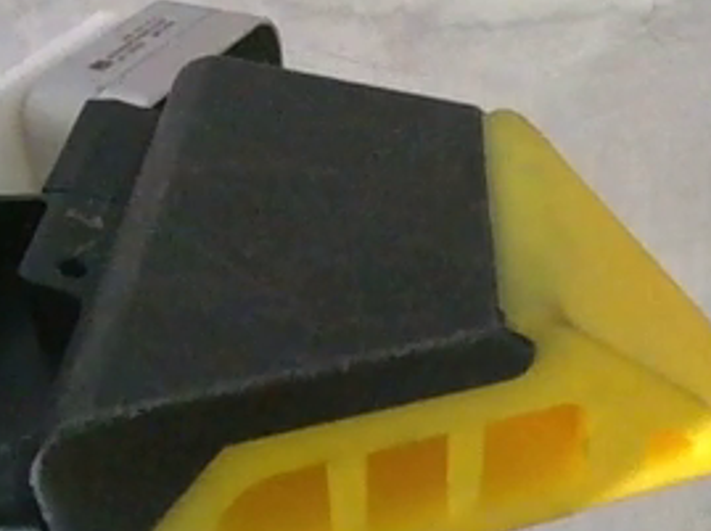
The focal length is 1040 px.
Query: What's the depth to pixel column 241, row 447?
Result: 76 mm
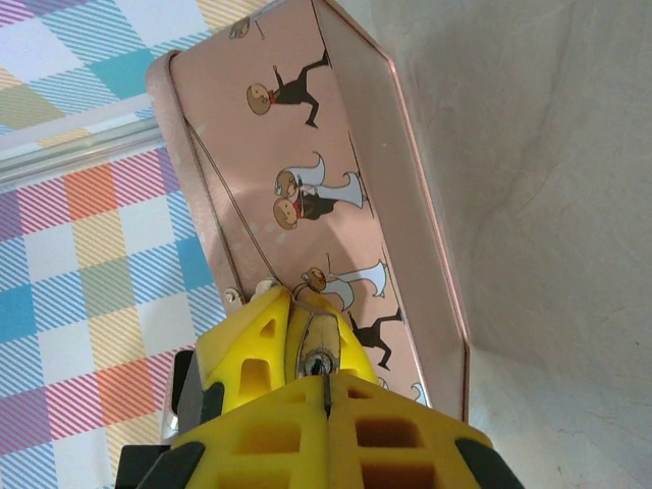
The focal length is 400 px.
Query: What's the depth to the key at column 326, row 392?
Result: 79 mm
